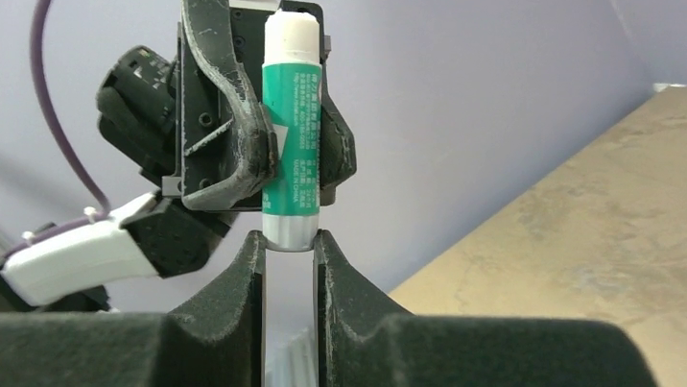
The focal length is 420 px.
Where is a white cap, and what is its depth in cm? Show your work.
Location: (292, 26)
Endpoints: (265, 37), (319, 37)
Apparent size = 319 - 265 = 54 px
Actual size ≈ 1.7 cm
Depth = focal length * actual size / apparent size = 420 * 1.7 / 54 = 13.2 cm
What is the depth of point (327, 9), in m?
0.637
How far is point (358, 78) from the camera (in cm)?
67.0
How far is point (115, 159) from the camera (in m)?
0.674
